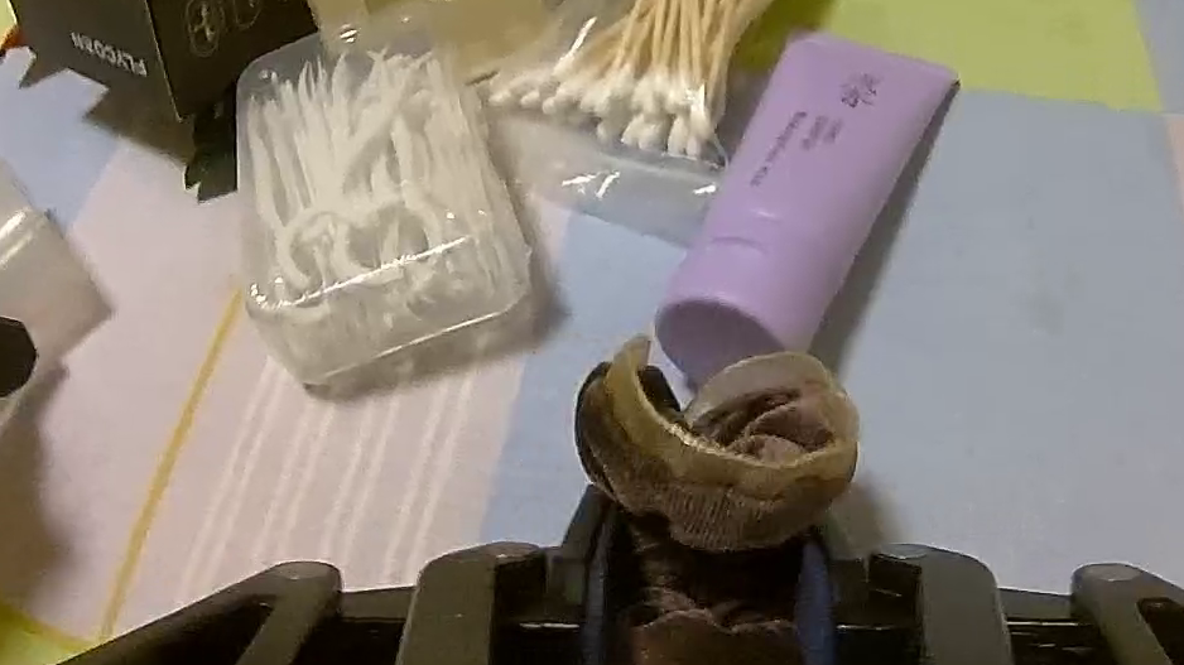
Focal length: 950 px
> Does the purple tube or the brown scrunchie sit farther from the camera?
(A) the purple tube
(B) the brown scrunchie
(A) the purple tube
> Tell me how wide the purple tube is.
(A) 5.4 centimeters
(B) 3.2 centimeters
(B) 3.2 centimeters
